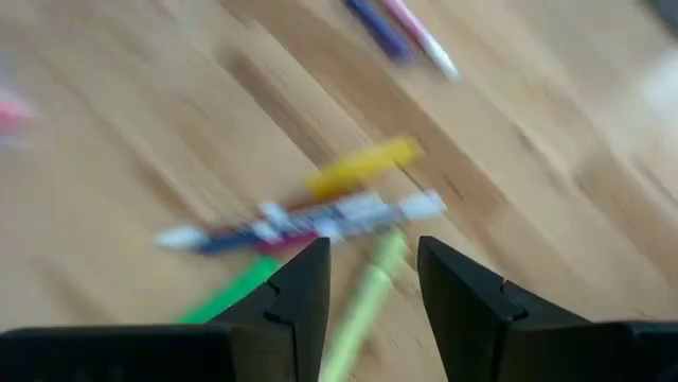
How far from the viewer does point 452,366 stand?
80 mm

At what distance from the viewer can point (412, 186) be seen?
25.3 cm

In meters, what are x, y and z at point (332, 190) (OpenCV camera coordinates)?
(-0.010, -0.001, 0.250)

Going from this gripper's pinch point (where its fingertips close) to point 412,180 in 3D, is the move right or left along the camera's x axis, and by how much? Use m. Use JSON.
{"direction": "right", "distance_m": 0.039}

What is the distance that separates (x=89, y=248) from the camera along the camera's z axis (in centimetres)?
24.7

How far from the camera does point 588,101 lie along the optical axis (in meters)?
0.259

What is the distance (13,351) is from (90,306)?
0.873 ft

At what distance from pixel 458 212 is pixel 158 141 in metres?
0.228

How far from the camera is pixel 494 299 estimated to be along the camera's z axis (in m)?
0.065

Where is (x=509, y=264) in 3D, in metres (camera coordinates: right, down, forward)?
(0.119, 0.053, 0.250)

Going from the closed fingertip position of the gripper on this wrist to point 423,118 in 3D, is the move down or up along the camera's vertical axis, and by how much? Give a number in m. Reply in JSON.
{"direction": "up", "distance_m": 0.073}

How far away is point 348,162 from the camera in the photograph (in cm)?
24.7

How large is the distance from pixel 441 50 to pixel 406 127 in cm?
6.3

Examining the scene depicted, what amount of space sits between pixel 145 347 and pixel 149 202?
0.815 feet

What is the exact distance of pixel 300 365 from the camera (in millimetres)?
65

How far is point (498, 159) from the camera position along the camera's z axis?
0.255 meters

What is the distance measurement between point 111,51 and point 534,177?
1.092 feet

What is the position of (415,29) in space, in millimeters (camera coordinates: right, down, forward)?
(52, -120, 253)

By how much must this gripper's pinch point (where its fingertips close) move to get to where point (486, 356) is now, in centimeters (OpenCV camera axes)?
(1.6, 1.2, -4.5)

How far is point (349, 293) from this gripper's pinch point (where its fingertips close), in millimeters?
148

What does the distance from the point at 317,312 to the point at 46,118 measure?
0.290m

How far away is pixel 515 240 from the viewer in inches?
9.89
